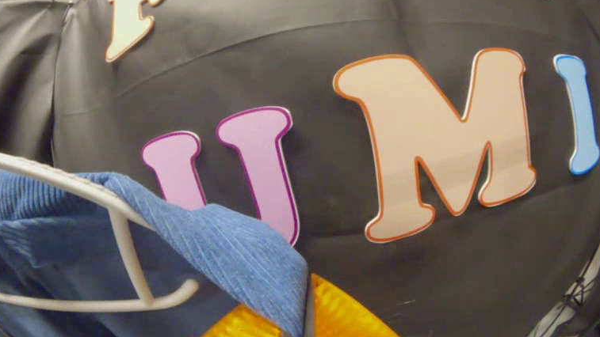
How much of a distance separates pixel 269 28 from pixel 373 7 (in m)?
0.177

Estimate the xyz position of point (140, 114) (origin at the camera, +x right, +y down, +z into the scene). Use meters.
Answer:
(-0.305, -0.120, 0.409)

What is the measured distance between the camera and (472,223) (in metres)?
0.354

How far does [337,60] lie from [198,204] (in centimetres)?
35.8

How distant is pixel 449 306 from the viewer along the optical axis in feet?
1.202

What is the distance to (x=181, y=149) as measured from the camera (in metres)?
0.406

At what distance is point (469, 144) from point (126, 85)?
2.099ft

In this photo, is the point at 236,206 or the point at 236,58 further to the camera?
the point at 236,206

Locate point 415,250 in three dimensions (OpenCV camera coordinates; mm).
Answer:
(193, 154, 372)

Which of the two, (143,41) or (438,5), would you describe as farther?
(143,41)

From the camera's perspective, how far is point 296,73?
359 millimetres

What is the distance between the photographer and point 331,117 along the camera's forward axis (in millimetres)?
359

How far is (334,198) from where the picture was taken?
0.379 m

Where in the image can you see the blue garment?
(215, 246)

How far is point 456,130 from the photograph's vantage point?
0.328 meters

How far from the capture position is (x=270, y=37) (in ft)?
1.174

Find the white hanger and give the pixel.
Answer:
(127, 243)

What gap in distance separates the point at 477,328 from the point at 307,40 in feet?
2.451
